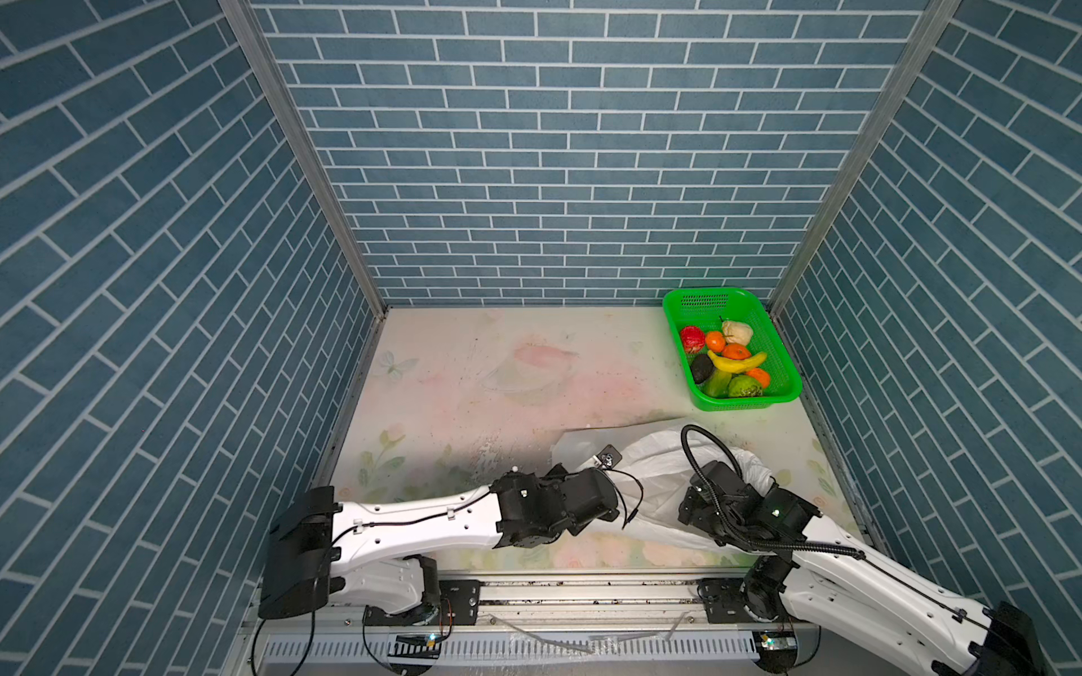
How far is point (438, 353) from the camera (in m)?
1.136
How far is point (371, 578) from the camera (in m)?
0.517
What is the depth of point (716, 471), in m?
0.638
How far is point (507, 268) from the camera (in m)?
1.168
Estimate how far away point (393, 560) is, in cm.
59.1
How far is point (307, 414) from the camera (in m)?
0.922
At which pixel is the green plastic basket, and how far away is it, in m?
(731, 351), 1.073 m
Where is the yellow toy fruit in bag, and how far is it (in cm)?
(722, 365), 101.5 cm
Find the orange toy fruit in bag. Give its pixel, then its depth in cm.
(735, 350), 107.5 cm
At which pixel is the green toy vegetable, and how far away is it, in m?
(717, 385), 1.007 m
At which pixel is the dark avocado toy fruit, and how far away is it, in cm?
(703, 365), 104.1 cm
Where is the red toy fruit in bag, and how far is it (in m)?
(693, 338), 1.092 m
